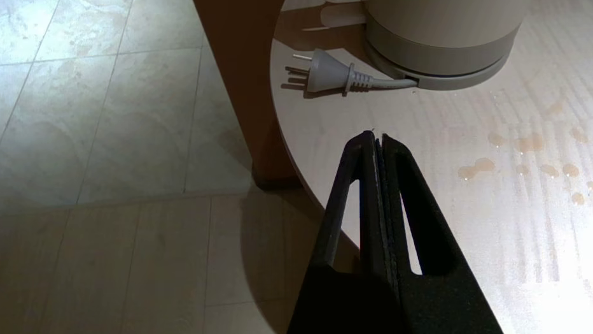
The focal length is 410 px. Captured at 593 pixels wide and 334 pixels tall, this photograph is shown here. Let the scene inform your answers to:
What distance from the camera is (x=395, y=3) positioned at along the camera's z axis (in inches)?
12.25

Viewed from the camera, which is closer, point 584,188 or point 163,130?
point 584,188

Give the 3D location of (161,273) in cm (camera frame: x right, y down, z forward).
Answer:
(-34.0, 27.1, 110.1)

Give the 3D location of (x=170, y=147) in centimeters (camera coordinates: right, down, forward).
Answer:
(-37.2, -5.9, 129.0)

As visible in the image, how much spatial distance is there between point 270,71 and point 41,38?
1.550 metres

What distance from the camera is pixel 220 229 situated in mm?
1142

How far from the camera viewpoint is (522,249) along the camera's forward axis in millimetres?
278

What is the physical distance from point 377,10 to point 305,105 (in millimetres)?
99

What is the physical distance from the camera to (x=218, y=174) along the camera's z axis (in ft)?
4.024

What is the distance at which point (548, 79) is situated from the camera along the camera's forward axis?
13.94 inches

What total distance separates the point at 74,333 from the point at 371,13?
3.533 feet

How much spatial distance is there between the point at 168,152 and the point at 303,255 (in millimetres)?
521

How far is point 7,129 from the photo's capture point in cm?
140.5

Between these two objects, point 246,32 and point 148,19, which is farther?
point 148,19

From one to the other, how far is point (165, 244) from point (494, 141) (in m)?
0.980

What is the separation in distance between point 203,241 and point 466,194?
3.024 ft

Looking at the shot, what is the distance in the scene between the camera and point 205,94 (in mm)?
1382

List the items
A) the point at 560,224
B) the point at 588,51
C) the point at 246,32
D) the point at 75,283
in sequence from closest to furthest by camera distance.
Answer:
1. the point at 560,224
2. the point at 588,51
3. the point at 246,32
4. the point at 75,283

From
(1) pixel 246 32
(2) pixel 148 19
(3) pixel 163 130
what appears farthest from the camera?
(2) pixel 148 19

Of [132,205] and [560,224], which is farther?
[132,205]

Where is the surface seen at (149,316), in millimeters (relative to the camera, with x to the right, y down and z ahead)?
(-355, 363, 1054)

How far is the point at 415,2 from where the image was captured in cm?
29.9

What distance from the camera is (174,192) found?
3.980 ft
